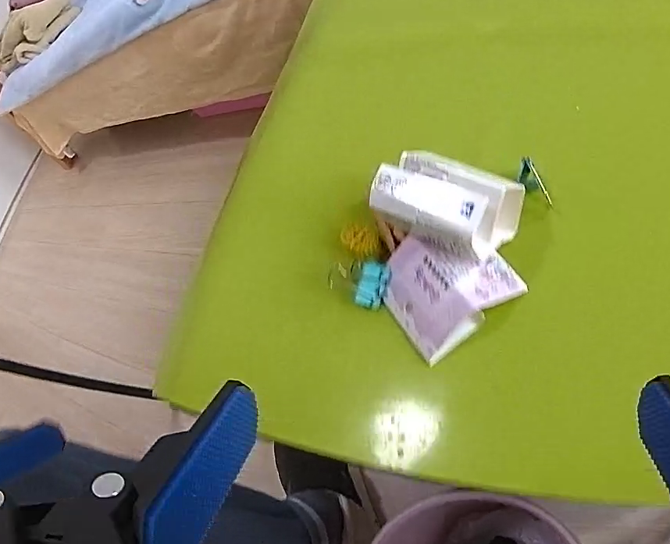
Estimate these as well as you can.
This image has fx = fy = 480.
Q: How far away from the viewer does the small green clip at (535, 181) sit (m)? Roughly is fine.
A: ~0.27 m.
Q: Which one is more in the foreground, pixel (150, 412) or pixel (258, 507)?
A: Pixel (258, 507).
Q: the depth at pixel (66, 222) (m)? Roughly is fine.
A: ~1.40 m.
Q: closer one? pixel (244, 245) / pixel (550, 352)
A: Pixel (550, 352).
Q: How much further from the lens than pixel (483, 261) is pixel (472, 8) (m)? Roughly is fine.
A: ~0.14 m.
